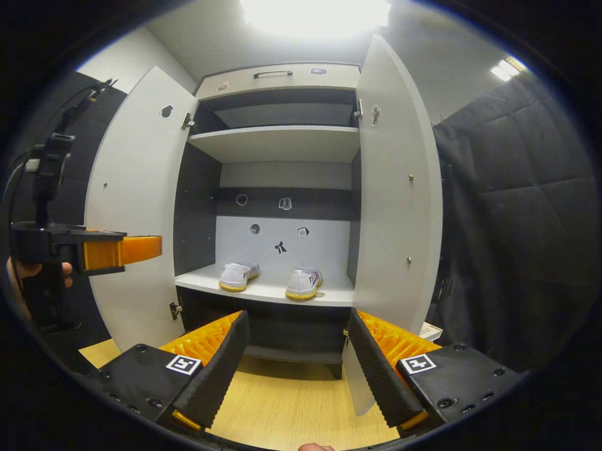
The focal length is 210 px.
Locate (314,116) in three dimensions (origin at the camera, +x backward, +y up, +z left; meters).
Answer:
(-0.592, 0.424, -0.046)

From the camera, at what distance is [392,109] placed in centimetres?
21.5

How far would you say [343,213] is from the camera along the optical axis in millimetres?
680

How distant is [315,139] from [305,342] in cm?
63.6

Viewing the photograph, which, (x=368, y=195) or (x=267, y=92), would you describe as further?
(x=267, y=92)

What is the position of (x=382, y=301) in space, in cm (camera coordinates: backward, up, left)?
(-24.3, -11.9, -11.2)

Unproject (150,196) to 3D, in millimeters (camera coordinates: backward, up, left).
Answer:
(-353, 76, 336)

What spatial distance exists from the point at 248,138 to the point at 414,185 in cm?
46.9

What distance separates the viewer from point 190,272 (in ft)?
1.742

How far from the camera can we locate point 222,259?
71.2 centimetres

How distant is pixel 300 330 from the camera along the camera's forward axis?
21.37 inches

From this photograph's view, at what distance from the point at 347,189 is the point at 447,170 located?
28.64 inches

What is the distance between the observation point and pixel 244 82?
1.434 ft

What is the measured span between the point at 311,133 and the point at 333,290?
0.460 m

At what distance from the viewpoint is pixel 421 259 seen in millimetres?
161

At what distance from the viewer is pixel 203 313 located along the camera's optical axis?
565 mm

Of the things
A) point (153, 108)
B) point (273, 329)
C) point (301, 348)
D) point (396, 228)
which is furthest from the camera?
point (273, 329)

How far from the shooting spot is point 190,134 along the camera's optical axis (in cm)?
45.9

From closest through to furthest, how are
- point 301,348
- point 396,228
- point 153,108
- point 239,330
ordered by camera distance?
1. point 239,330
2. point 396,228
3. point 153,108
4. point 301,348

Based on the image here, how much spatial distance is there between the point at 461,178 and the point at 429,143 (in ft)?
3.109

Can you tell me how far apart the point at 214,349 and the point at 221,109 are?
724 mm

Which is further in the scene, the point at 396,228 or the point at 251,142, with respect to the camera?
the point at 251,142

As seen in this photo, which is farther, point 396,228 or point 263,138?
point 263,138
